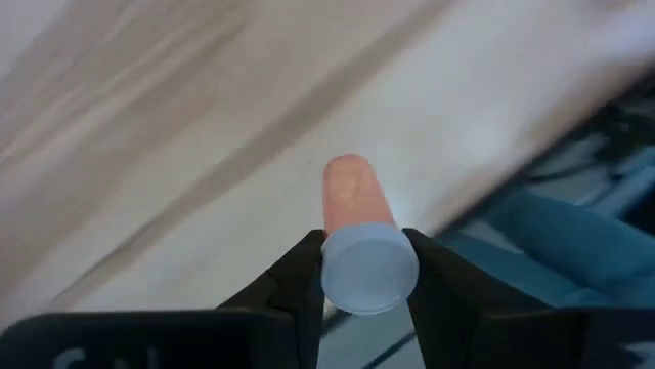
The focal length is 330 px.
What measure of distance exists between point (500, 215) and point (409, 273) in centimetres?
21.3

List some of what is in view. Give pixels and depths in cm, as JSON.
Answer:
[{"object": "white cap", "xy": [358, 241], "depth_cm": 8.3}]

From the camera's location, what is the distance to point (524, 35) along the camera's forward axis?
199 mm

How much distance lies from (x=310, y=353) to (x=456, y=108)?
179mm

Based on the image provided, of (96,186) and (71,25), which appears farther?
(96,186)

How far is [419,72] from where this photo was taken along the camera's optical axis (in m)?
0.188

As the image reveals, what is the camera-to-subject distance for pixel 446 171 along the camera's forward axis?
228mm

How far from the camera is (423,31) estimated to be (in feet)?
0.585

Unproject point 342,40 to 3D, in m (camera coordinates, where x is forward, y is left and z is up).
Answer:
(0.167, -0.006, 0.074)

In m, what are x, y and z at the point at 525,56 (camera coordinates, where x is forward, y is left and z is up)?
(0.207, -0.123, 0.082)

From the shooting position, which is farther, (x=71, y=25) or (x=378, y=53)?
(x=378, y=53)

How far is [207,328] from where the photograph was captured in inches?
1.41

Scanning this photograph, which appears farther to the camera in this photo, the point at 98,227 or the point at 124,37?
the point at 98,227

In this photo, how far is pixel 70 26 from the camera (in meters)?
0.131

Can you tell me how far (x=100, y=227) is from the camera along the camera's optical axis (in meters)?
0.171

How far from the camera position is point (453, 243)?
0.261 metres

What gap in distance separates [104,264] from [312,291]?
16.1 cm
